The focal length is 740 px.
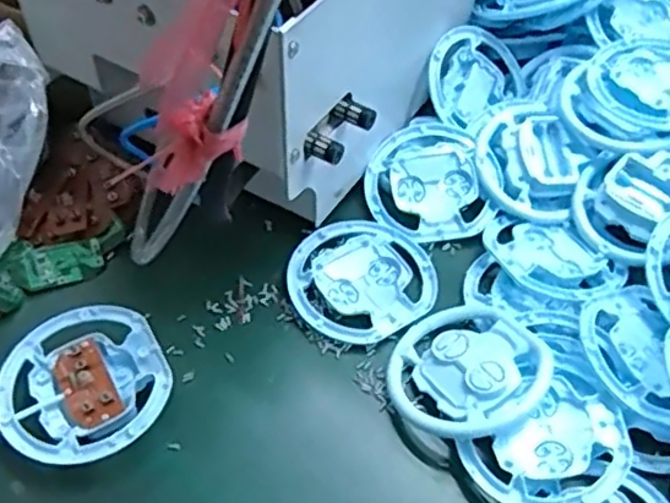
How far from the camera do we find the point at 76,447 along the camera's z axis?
0.437 m

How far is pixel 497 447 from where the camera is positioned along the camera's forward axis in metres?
0.441

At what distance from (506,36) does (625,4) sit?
0.103 m

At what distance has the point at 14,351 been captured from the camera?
472 mm

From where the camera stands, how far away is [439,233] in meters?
0.566

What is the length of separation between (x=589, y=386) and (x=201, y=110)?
0.303 m

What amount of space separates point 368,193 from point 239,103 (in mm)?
291

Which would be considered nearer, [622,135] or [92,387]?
[92,387]

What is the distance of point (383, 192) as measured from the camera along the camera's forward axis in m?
0.591

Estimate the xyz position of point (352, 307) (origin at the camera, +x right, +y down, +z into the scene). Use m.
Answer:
(0.012, 0.040, 0.522)

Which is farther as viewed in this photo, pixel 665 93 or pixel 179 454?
pixel 665 93

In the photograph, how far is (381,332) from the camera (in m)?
0.508

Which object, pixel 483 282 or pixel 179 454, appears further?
pixel 483 282

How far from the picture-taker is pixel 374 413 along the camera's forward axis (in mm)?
474

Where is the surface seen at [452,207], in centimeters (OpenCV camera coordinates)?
(9.2, -3.4, 57.6)

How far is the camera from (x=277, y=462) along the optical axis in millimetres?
451

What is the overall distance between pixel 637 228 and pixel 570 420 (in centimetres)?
16.3

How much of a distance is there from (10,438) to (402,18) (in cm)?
40.4

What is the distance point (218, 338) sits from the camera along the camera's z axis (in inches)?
20.03

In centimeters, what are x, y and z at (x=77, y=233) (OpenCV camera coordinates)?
(-18.6, -1.3, 54.4)

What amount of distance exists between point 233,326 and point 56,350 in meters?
0.114

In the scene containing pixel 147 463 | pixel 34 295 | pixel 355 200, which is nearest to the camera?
pixel 147 463

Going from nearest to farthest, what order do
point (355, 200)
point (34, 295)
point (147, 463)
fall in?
point (147, 463)
point (34, 295)
point (355, 200)
